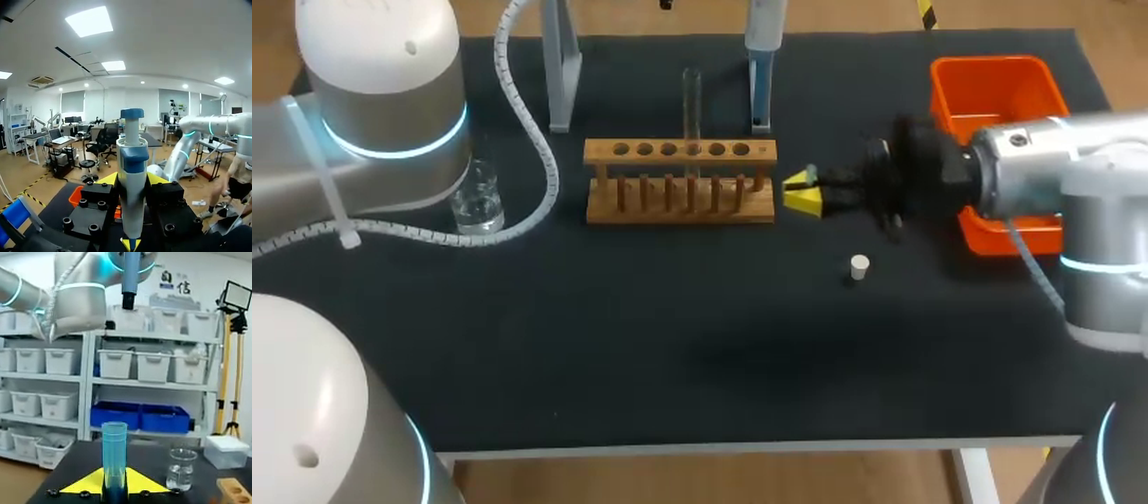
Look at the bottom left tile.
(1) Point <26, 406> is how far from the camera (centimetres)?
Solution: 196 cm
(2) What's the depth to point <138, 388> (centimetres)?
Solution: 243 cm
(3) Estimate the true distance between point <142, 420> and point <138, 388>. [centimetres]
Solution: 65 cm
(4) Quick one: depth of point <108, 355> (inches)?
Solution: 73 in
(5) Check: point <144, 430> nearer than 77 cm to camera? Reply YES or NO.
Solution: NO
